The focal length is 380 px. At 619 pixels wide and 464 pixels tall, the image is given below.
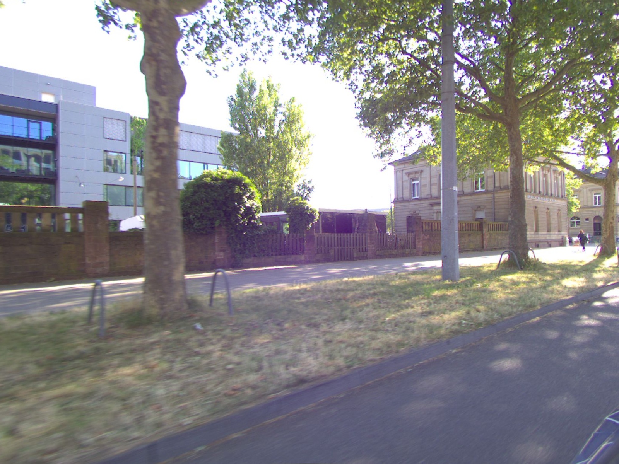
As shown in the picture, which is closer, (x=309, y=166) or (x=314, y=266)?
(x=314, y=266)

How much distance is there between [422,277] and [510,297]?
4.06 m

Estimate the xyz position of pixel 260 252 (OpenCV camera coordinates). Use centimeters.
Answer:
(-217, 89, 1719)

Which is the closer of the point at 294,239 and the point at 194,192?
the point at 194,192

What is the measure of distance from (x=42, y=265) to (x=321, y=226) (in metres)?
13.0

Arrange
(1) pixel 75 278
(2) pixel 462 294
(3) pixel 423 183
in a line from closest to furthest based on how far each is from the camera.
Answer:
(2) pixel 462 294 < (1) pixel 75 278 < (3) pixel 423 183

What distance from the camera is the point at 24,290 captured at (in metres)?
10.1

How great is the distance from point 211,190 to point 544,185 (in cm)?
3769

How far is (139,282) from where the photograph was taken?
5954 mm

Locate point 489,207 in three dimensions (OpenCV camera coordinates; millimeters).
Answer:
(16891, -2245, 35926)

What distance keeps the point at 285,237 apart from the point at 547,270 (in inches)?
416

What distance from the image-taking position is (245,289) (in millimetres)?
9709

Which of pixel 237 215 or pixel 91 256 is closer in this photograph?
pixel 91 256

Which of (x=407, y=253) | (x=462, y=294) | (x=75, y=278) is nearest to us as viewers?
(x=462, y=294)

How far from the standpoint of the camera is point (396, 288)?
30.5ft

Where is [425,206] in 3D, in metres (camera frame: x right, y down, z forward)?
(12.45, -2.65, 41.17)

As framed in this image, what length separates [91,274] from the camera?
505 inches

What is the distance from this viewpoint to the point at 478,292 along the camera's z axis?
8.65 m

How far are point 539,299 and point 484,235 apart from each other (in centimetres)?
2545

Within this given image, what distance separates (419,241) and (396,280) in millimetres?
14744

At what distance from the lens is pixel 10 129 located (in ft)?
135

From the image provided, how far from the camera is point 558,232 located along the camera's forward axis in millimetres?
41893

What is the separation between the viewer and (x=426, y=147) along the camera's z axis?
63.5 feet
